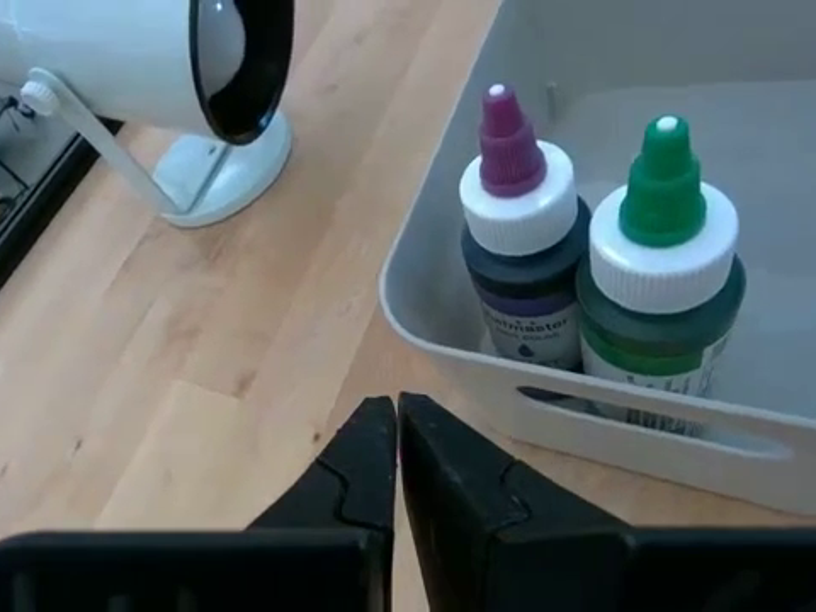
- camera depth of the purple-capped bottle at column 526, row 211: 13 cm
